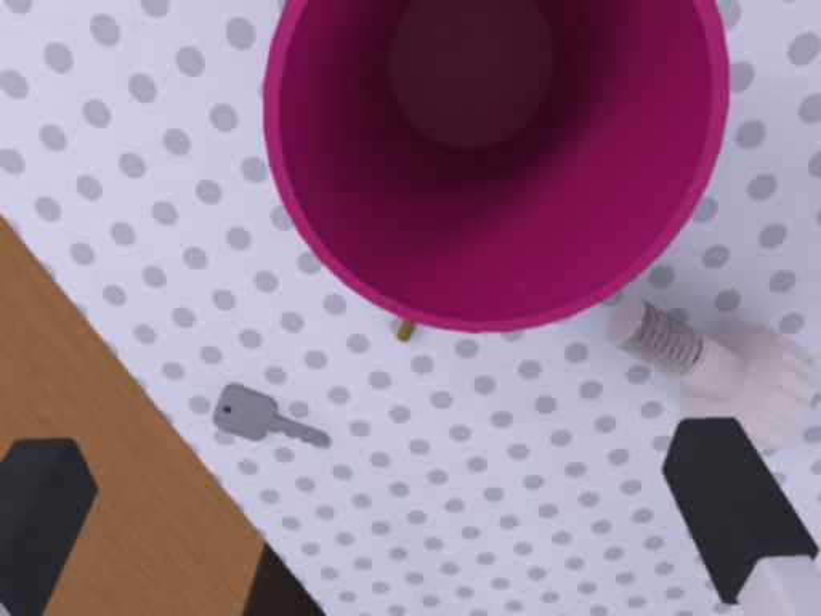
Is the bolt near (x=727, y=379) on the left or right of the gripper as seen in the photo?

right

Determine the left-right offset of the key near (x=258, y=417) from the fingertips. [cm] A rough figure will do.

left by 6

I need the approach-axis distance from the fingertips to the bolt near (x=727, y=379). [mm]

87

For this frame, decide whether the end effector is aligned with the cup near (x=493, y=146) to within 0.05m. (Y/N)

Y

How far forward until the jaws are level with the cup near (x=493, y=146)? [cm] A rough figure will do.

13

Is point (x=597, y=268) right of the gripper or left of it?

right

